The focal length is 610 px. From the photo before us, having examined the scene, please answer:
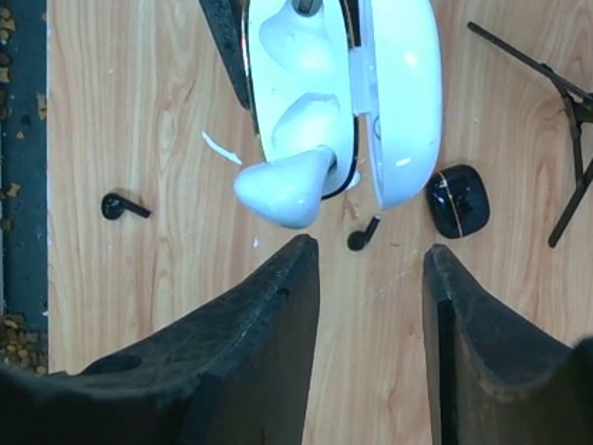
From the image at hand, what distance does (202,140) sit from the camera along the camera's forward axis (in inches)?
17.03

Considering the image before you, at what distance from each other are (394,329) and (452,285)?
38.3 centimetres

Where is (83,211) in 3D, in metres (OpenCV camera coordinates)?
(-0.141, -0.009, 0.438)

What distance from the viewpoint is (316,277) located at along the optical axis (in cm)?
14.8

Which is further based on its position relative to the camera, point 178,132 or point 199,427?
point 178,132

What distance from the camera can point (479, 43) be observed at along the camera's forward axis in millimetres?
430

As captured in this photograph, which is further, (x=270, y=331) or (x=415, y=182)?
(x=415, y=182)

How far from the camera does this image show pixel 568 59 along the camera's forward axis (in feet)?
1.436

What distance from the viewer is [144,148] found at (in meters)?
0.431

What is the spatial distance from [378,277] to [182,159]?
0.551 feet

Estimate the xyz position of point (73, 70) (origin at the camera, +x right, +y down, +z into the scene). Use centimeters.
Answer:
(-14.2, -9.9, 41.5)

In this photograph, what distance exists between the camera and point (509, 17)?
42.7 cm

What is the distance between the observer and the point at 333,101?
13.2 cm

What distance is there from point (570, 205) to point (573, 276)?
7.5 centimetres

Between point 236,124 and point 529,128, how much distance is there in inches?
8.71

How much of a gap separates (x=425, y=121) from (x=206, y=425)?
0.073 meters

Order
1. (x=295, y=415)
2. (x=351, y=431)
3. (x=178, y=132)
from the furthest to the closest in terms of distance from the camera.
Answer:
1. (x=351, y=431)
2. (x=178, y=132)
3. (x=295, y=415)

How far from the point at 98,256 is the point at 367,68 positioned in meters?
0.356

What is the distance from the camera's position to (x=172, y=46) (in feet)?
1.364

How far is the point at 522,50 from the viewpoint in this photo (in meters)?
0.434

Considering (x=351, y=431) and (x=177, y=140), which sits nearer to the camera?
(x=177, y=140)

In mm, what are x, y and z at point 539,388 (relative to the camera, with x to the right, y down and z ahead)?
(17, 11, 40)

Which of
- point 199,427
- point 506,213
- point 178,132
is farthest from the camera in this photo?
point 506,213
